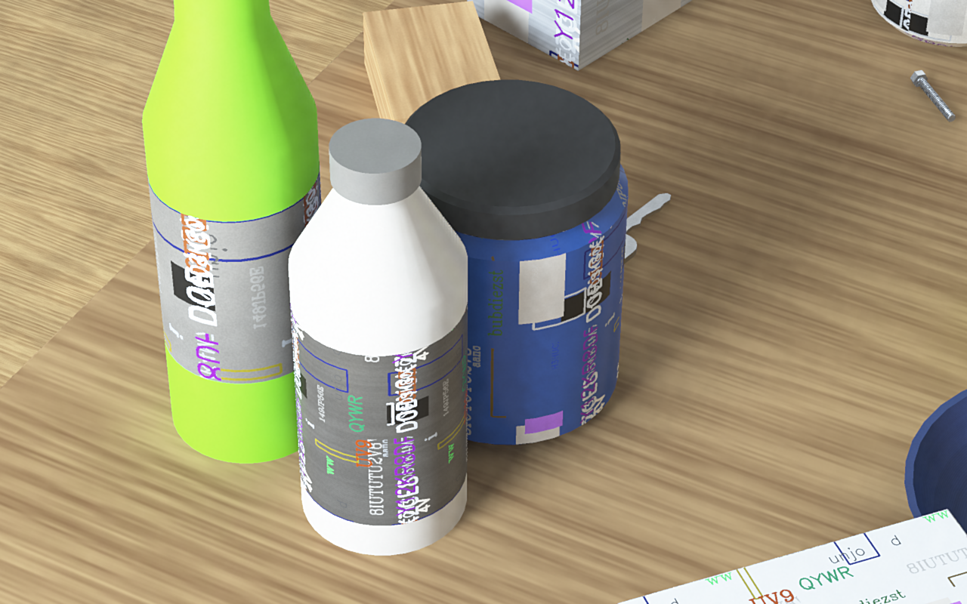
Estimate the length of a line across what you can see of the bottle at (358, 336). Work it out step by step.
Actual size ≈ 5.9 cm
Endpoints: (292, 336), (467, 336)
Apparent size = 467 - 292 = 175 px
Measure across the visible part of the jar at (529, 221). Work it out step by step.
Actual size ≈ 13.3 cm
Endpoints: (501, 79), (572, 429)
Apparent size = √((572 - 501)² + (429 - 79)²) = 357 px
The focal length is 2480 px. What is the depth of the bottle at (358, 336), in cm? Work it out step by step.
Depth = focal length · actual size / apparent size = 2480 · 5.9 / 175 = 83.6 cm
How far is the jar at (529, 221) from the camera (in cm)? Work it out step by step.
Depth = focal length · actual size / apparent size = 2480 · 13.3 / 357 = 92.4 cm
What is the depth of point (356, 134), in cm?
81.1
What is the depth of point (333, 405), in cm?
84.6
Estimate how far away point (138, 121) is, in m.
2.297
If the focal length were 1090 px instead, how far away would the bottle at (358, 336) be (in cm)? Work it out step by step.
Depth = focal length · actual size / apparent size = 1090 · 5.9 / 175 = 36.7 cm
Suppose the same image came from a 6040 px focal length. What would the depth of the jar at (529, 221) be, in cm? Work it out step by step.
Depth = focal length · actual size / apparent size = 6040 · 13.3 / 357 = 225.0 cm
